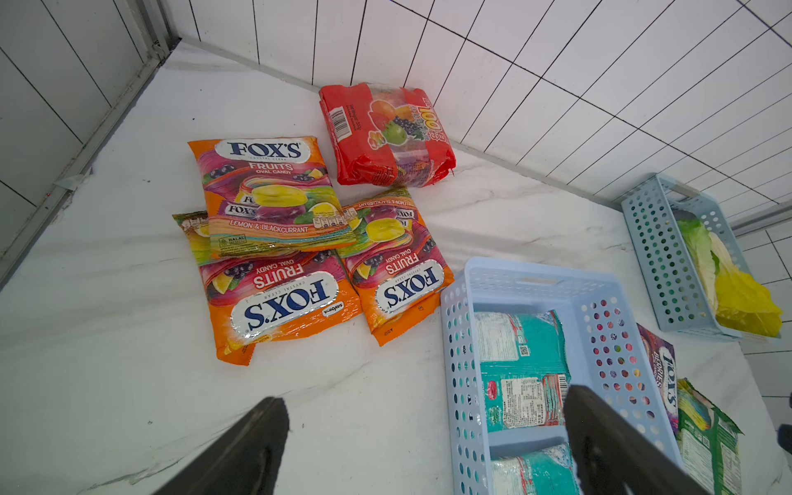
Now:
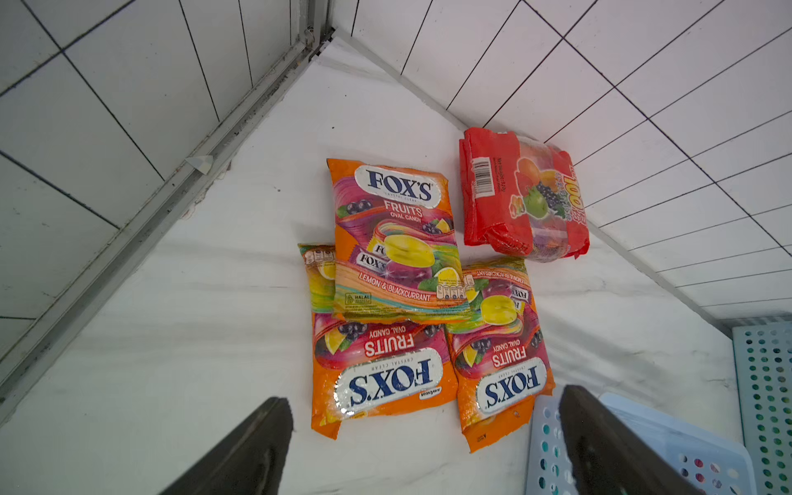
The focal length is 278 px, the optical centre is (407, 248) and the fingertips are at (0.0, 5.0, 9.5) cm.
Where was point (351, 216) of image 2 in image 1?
[215, 180]
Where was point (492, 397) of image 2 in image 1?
[392, 298]
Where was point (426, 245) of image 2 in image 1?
[297, 189]
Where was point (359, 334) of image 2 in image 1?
[246, 273]
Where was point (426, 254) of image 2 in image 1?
[297, 196]
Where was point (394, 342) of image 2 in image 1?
[282, 272]
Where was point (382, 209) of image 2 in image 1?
[246, 169]
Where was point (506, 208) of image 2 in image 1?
[365, 142]
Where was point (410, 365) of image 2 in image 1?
[303, 288]
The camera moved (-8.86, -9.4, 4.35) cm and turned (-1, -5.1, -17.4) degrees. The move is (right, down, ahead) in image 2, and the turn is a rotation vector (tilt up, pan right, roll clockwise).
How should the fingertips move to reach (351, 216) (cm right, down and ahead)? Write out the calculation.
In image 1: (215, 180)
Lens distortion: small
Corrected for the turn = (215, 180) rotated by (1, 5.1, 17.4) degrees = (276, 130)
Disparity in y = 130 − 216 = -86 px
Pixels from centre = 130 − 248 = -118 px
Depth = (focal length × move down − pixels from centre × move ahead) / disparity = (278 × (-9.4) − (-118) × 4.35) / (-86) = (-2613.2 − (-513.3)) / (-86) = -2099.9 / (-86) = 24.4 cm
Right of the camera ≈ -4.9 cm
Down from the camera ≈ -2.6 cm
Offset = (right, down, depth) − fingertips = (-4.9, -2.6, 24.4) − (0.0, 5.0, 9.5) = (-4.9, -7.6, 14.9) cm
Between the fingers? no
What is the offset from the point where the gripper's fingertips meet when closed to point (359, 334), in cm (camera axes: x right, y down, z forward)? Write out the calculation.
In image 1: (246, 273)
Lens distortion: small
Corrected for the turn = (246, 273) rotated by (1, 5.1, 17.4) degrees = (278, 224)
Disparity in y = 224 − 334 = -110 px
Pixels from centre = 224 − 248 = -24 px
Depth = (focal length × move down − pixels from centre × move ahead) / disparity = (278 × (-9.4) − (-24) × 4.35) / (-110) = (-2613.2 − (-104.4)) / (-110) = -2508.8 / (-110) = 22.8 cm
Right of the camera ≈ -3.9 cm
Down from the camera ≈ 6.7 cm
Offset = (right, down, depth) − fingertips = (-3.9, 6.7, 22.8) − (0.0, 5.0, 9.5) = (-3.9, 1.7, 13.3) cm
Between the fingers? no
